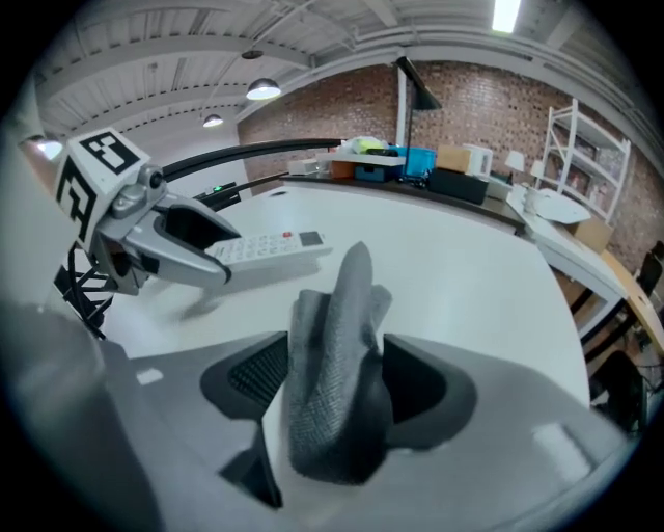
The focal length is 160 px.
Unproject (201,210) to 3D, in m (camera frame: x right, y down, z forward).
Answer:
(-0.156, -0.058, 0.149)

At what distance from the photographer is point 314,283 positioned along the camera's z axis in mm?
163

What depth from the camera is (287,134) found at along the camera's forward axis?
3.173 m

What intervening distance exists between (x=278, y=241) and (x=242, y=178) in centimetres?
667.2

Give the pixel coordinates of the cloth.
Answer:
(332,364)

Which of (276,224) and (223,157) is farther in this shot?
(223,157)

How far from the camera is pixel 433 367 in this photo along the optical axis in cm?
5.7

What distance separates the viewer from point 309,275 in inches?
6.77

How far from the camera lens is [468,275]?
155mm

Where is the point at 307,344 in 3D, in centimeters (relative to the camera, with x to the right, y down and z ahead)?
(-1.9, 6.3, 10.6)

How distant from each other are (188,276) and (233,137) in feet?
22.046

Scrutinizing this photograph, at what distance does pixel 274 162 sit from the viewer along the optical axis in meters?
3.988

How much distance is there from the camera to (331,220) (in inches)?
11.17

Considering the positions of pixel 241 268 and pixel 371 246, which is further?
pixel 371 246

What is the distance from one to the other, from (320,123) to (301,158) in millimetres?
986

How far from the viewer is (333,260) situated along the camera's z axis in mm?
192

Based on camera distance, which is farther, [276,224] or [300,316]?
[276,224]

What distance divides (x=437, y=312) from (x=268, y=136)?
17.350 ft
